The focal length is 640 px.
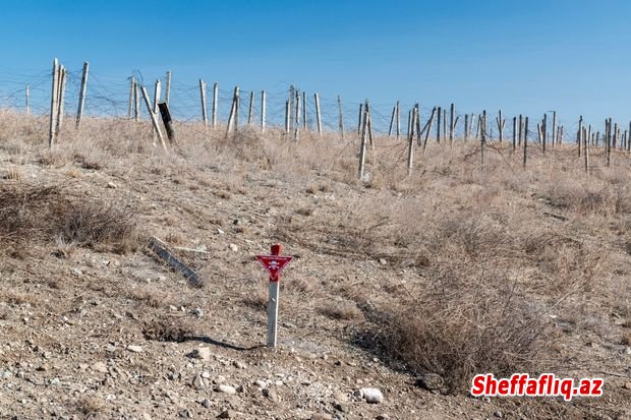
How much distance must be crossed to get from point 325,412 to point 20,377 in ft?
7.24

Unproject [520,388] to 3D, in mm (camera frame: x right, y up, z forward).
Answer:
(1811, -1582, 5688)

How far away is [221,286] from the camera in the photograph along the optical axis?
7.29 meters

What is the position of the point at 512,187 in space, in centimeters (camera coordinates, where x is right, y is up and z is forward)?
(532, 61, 1741)

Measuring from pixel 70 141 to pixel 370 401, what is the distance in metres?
10.4

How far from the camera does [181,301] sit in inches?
259

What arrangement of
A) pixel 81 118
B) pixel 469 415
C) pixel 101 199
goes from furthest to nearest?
pixel 81 118 → pixel 101 199 → pixel 469 415

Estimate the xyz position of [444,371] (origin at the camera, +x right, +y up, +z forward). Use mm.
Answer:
(1153, -1450, 5770)

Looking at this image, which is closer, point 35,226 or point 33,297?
point 33,297

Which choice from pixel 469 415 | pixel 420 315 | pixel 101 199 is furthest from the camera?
pixel 101 199

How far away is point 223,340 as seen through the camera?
19.1ft

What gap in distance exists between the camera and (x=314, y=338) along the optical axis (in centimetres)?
624

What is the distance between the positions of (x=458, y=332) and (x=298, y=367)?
154 cm

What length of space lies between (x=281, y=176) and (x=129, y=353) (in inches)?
359

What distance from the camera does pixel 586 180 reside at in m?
19.7

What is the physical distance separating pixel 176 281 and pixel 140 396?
8.67 feet

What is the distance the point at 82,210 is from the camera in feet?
25.3

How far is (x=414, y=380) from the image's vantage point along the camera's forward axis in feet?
18.7

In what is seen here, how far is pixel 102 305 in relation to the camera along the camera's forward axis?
6.04 meters

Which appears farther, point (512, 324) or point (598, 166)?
point (598, 166)

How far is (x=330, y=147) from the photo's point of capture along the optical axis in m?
19.8

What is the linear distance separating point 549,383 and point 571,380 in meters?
0.21

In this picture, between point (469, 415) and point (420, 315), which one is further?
point (420, 315)
